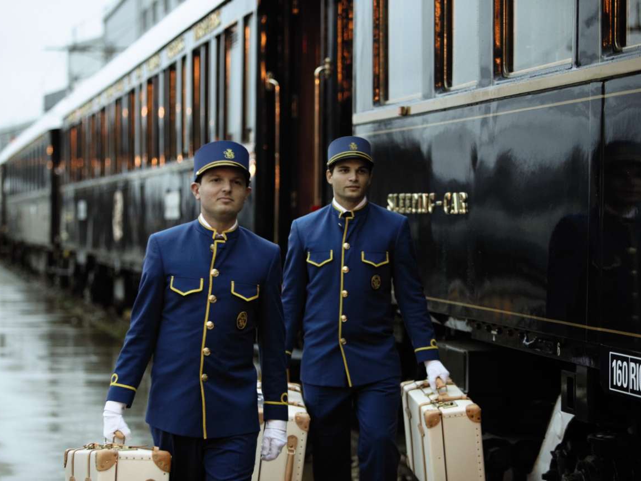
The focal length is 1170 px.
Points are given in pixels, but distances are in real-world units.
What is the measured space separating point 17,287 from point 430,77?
2050cm

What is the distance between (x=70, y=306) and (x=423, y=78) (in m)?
14.4

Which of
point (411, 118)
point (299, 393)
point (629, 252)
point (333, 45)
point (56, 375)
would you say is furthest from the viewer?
point (56, 375)

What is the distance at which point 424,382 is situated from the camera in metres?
5.01

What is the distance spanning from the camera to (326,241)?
5.04 meters

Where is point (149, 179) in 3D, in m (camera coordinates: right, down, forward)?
(-1.87, -0.67, 12.75)

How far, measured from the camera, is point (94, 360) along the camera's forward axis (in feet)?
39.4

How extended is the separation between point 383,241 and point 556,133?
2.79 feet

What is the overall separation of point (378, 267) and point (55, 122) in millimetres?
19116

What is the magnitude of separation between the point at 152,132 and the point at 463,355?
305 inches

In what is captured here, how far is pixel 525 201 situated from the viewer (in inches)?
198

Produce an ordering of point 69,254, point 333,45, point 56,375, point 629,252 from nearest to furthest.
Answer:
point 629,252 → point 333,45 → point 56,375 → point 69,254

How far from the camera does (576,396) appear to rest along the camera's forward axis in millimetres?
4743

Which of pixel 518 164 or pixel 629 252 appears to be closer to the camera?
pixel 629 252

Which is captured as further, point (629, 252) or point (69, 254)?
point (69, 254)

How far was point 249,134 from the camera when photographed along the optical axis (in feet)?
29.0

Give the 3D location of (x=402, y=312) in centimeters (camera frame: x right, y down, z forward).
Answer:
(35, 31, 498)

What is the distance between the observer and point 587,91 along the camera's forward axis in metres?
4.61

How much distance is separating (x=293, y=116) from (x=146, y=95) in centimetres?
492

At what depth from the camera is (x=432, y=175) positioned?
19.4ft

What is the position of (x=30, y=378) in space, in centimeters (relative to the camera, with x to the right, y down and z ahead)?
(-265, 126, 1066)

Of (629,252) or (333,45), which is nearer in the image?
(629,252)

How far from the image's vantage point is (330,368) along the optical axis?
4902 millimetres
